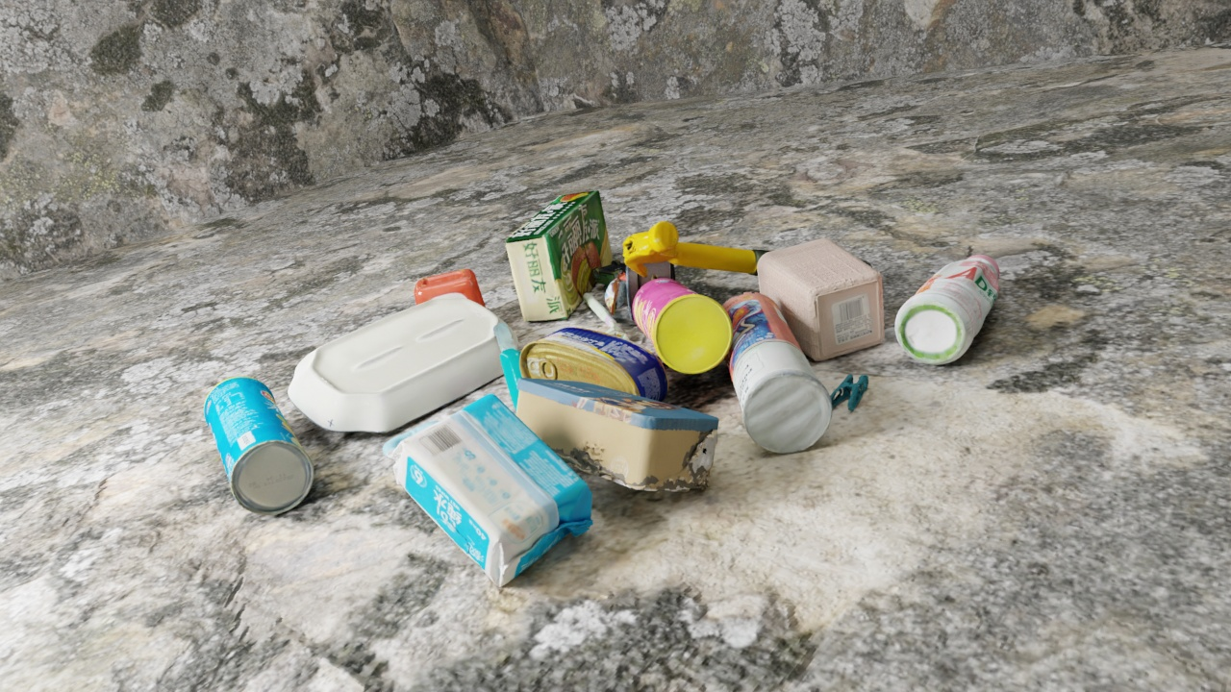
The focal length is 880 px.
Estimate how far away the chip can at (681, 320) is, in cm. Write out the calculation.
Edge pixels: (634, 322), (730, 322)
True size parallel to the image plane ≈ 9.6 cm
Apparent size = 730 - 634 = 96 px
Distance from the camera = focal length · true size / apparent size = 880 · 9.6 / 96 = 88.0 cm
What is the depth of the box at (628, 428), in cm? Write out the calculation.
Edge pixels: (515, 412), (713, 463)
True size parallel to the image plane ≈ 16.5 cm
Apparent size = √((713 - 515)² + (463 - 412)²) = 204 px
Distance from the camera = focal length · true size / apparent size = 880 · 16.5 / 204 = 71.2 cm
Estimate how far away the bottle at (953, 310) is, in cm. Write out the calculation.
Edge pixels: (907, 351), (996, 262)
True size parallel to the image plane ≈ 12.3 cm
Apparent size = √((996 - 907)² + (351 - 262)²) = 126 px
Distance from the camera = focal length · true size / apparent size = 880 · 12.3 / 126 = 85.9 cm
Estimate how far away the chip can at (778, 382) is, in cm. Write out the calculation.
Edge pixels: (751, 292), (796, 452)
True size parallel to the image plane ≈ 15.0 cm
Apparent size = √((796 - 751)² + (452 - 292)²) = 166 px
Distance from the camera = focal length · true size / apparent size = 880 · 15.0 / 166 = 79.5 cm
